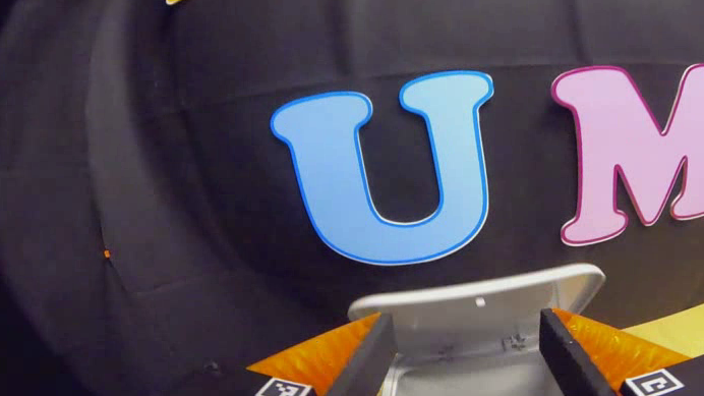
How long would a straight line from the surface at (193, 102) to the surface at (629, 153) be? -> They're about 75.3 cm apart.
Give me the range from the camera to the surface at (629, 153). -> I'd say 34.1 cm.
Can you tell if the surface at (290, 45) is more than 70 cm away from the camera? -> nope
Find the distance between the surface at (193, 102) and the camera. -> It's roughly 55.0 cm from the lens.
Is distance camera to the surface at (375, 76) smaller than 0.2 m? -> nope
